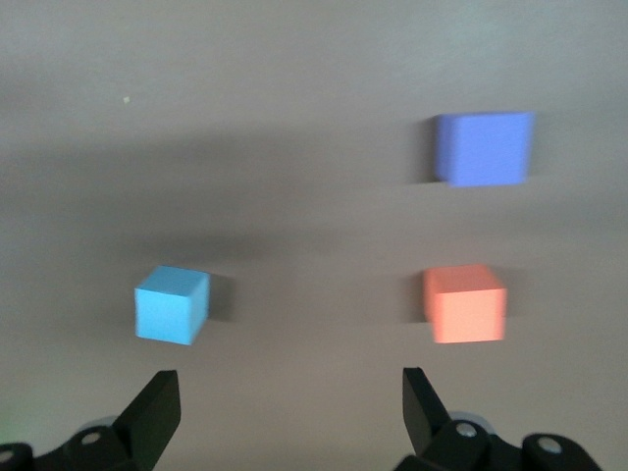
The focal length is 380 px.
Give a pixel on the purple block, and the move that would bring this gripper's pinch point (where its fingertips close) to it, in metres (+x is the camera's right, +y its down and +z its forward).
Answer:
(485, 148), offset (0.156, -0.136, 0.161)

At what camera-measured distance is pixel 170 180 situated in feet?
1.355

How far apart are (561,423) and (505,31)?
0.486 metres

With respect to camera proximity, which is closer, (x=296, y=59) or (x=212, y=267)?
(x=296, y=59)

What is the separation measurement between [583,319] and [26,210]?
2.170 ft

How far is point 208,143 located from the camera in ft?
1.300

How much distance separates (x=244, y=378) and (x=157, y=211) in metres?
0.244

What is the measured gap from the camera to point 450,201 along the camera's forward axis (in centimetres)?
40.2

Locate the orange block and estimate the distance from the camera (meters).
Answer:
(466, 303), 0.379 meters

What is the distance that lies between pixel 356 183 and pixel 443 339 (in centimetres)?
18.6

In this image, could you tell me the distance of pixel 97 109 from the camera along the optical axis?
39.0cm

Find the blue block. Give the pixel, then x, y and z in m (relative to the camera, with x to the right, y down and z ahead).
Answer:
(173, 305), at (-0.151, 0.072, 0.398)

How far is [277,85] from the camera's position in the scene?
37.2 centimetres

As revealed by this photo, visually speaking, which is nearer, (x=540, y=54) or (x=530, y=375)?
(x=540, y=54)

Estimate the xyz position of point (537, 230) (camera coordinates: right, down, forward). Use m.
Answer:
(0.239, -0.008, 0.408)

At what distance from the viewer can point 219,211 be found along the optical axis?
0.423 meters

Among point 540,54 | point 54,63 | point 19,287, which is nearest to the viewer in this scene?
point 540,54

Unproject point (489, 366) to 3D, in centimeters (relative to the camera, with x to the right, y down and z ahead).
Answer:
(21.7, 16.3, 47.3)

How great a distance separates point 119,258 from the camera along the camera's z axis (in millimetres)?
452

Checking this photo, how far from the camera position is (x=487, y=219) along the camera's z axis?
40.7 centimetres
